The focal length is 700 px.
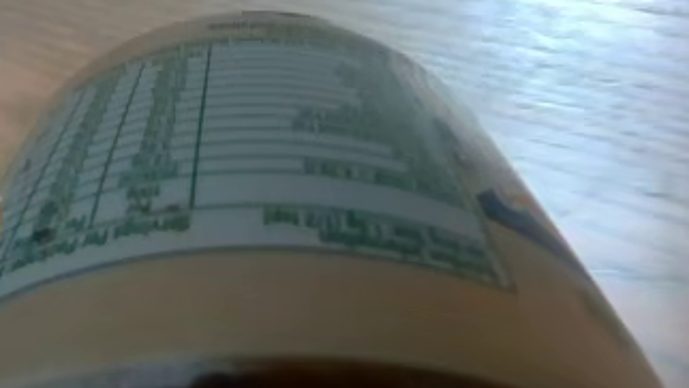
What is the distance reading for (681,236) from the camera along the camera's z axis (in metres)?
0.19

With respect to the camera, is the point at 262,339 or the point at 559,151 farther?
the point at 559,151

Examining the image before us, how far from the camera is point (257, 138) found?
6.9cm

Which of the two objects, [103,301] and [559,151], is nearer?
[103,301]

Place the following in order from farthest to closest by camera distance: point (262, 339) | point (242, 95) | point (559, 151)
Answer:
point (559, 151), point (242, 95), point (262, 339)

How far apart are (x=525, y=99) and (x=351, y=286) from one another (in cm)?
12.5

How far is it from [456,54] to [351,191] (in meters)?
0.11

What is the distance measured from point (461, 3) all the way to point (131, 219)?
0.11 m

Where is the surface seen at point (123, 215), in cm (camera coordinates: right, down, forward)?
(-2.0, 0.2, 6.2)

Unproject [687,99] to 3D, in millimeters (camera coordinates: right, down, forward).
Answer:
(70, -20, 153)

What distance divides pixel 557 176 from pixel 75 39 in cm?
15.9

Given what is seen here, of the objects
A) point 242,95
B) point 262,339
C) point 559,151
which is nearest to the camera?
point 262,339

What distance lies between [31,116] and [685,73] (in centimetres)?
26.0

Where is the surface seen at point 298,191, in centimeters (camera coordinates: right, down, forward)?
(-0.4, 0.0, 6.4)

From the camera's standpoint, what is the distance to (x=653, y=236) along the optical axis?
0.20 m

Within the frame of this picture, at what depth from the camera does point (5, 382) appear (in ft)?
0.17

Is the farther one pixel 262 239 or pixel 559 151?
pixel 559 151

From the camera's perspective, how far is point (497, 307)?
61mm

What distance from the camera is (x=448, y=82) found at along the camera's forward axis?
17.6 centimetres

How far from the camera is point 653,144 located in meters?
0.17

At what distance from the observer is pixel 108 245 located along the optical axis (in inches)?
2.34

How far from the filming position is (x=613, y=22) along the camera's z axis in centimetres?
14.3
